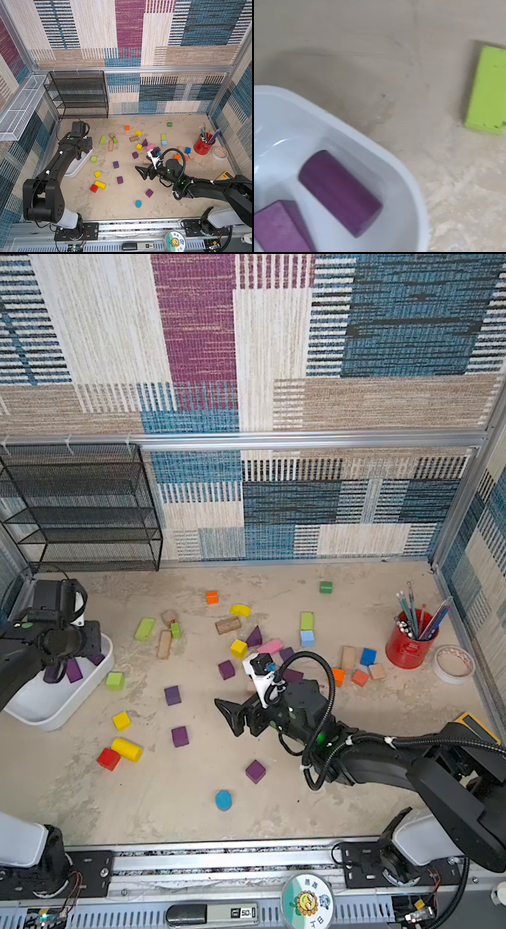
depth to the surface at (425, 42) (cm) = 26
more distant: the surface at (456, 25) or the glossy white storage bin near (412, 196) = surface at (456, 25)
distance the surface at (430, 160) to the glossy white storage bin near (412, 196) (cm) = 7
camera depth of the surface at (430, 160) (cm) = 23
